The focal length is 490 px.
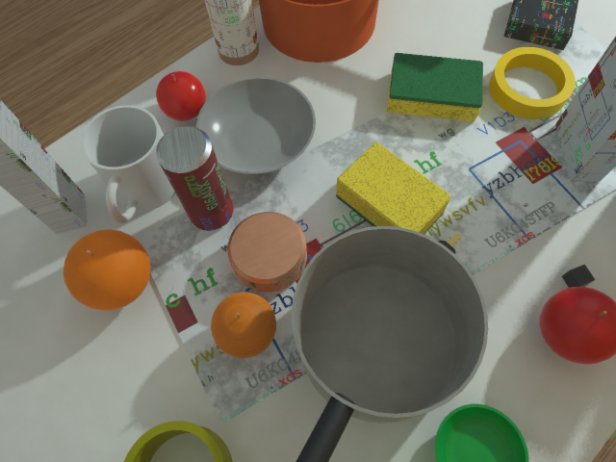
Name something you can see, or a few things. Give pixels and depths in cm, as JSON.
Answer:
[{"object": "pot", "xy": [385, 329], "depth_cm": 51.3}, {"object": "sponge", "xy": [436, 87], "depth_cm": 61.2}, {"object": "can", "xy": [268, 251], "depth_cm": 52.1}]

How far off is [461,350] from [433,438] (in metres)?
0.09

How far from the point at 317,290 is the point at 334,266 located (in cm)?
3.5

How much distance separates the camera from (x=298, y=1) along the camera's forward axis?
0.73m

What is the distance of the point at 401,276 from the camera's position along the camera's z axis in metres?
0.54

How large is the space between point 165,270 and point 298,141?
224mm

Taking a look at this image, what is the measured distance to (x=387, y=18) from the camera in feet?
2.35

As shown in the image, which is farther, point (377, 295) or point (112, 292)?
point (377, 295)

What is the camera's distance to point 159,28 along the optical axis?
1.90m

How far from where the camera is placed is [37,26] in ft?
6.31

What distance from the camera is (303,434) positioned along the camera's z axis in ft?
1.57

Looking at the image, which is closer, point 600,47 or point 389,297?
point 389,297

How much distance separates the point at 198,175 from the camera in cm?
46.6

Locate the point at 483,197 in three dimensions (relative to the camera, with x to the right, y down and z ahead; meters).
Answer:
(0.208, -0.039, 0.581)

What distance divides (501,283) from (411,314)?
0.358 feet

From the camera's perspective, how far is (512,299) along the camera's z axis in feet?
1.74

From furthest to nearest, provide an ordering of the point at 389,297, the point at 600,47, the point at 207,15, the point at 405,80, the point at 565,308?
the point at 207,15
the point at 600,47
the point at 405,80
the point at 389,297
the point at 565,308

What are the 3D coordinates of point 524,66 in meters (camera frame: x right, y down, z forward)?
(0.293, -0.222, 0.664)
